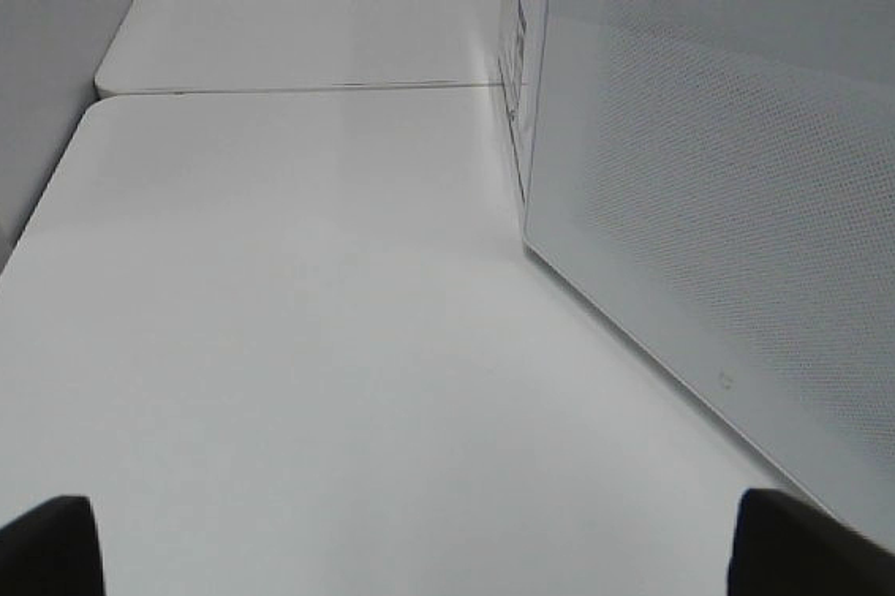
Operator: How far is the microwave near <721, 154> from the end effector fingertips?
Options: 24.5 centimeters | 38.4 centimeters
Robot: 24.5 centimeters
